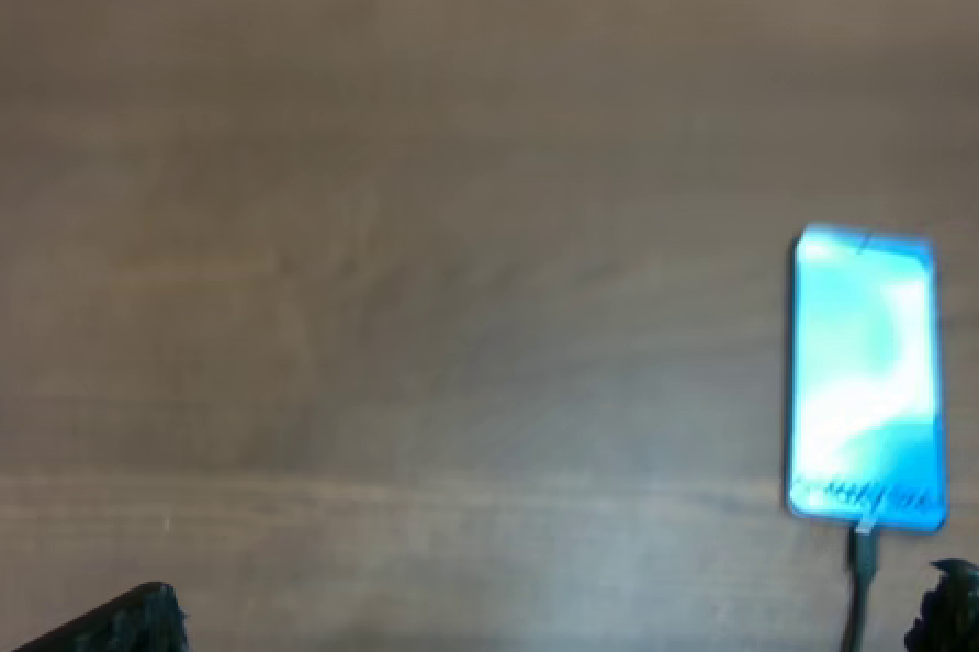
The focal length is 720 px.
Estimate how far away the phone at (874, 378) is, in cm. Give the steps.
Actual size ≈ 7.7 cm
Edges: (791, 378), (940, 378)
Size in pixels = 940 - 791 = 149 px
Distance = focal length · actual size / size in pixels = 720 · 7.7 / 149 = 37.2 cm
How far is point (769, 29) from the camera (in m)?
0.466
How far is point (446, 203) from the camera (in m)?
0.408
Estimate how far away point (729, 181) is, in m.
0.418
